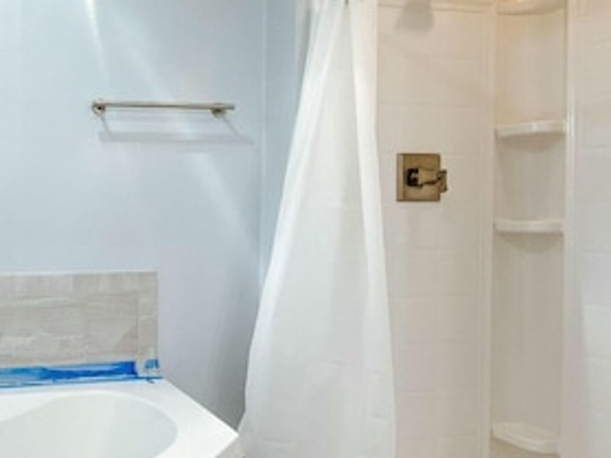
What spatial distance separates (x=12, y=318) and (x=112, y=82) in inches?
33.0

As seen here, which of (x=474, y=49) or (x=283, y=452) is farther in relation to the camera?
(x=474, y=49)

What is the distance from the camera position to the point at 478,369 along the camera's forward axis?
2.83 metres

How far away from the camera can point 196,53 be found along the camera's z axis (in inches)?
101

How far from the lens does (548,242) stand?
273 centimetres

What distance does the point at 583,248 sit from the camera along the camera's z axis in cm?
258

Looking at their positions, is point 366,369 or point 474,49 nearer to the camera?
point 366,369

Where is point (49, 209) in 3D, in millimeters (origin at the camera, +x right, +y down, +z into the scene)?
(-839, -64, 2398)

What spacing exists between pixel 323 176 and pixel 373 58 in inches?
15.1

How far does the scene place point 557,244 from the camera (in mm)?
2699

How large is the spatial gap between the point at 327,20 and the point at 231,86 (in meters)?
0.46

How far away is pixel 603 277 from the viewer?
2505 millimetres

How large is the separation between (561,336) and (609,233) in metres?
0.40

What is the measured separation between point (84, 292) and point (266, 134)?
0.83 metres

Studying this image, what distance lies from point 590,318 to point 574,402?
0.29m

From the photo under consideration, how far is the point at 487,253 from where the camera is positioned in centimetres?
283

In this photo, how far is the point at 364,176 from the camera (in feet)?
7.36

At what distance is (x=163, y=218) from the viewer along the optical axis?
8.30 ft

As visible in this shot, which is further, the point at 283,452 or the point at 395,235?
the point at 395,235

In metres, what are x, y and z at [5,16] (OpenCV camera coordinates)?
(-0.96, -0.67, 2.34)

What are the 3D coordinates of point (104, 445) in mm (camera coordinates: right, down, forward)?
(-596, 640, 2165)
